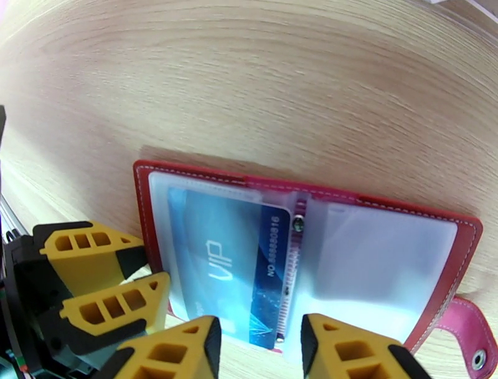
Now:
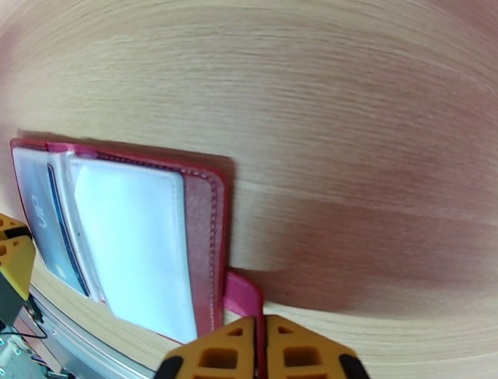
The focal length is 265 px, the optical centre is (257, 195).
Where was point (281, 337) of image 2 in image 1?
on the gripper
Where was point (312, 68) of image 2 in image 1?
out of view
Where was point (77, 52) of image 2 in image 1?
[325, 78]
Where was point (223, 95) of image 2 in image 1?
[474, 199]
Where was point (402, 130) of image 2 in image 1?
out of view
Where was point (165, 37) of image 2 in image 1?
[449, 131]
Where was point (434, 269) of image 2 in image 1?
out of view
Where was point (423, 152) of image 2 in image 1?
out of view
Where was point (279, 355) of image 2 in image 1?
on the gripper
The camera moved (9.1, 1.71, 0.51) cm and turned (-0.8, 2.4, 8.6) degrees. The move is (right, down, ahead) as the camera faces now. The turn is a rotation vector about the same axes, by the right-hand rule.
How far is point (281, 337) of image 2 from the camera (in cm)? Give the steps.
Same point in image 1: it moves with the camera, so can't triangulate
Estimated depth ≈ 7.2 cm
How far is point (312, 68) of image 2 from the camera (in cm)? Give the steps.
Same point in image 1: out of view, so can't triangulate
Estimated depth ≈ 6.4 cm
